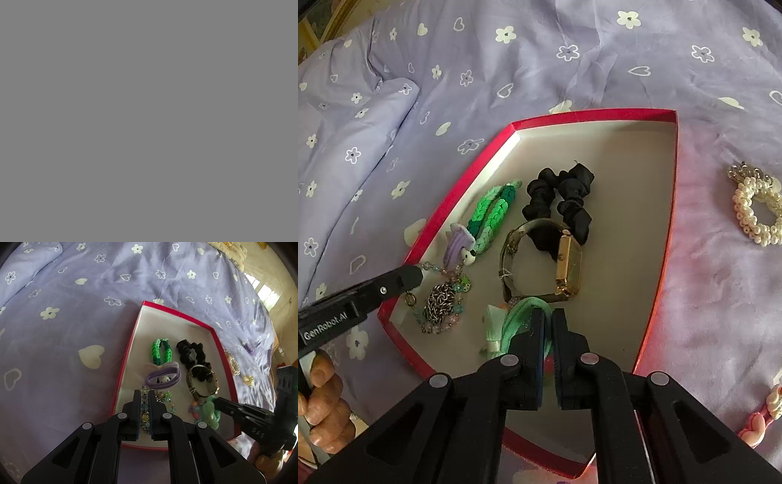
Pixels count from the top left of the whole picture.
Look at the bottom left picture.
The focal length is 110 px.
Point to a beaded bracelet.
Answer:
(144, 405)

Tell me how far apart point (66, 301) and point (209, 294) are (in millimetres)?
547

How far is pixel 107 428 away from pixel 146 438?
0.076 meters

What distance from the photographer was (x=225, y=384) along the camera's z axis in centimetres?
19.1

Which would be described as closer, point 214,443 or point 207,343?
point 214,443

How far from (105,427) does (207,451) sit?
0.213 ft

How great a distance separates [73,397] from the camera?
11.2 centimetres

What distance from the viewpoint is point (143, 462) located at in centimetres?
9.2

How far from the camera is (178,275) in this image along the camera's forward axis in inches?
13.32

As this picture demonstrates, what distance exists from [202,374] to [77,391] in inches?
7.73

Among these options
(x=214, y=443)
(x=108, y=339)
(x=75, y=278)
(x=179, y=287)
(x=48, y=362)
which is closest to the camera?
(x=214, y=443)

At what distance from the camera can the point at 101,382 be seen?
0.135 m

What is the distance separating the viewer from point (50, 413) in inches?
3.49

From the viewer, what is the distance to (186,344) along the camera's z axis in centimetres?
20.9

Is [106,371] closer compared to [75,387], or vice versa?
[75,387]

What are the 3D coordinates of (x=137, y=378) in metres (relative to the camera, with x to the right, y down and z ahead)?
(-0.009, 0.020, 0.160)

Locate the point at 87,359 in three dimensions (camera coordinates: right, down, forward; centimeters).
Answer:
(-7.6, -0.6, 14.3)

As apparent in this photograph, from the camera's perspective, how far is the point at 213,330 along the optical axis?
274mm
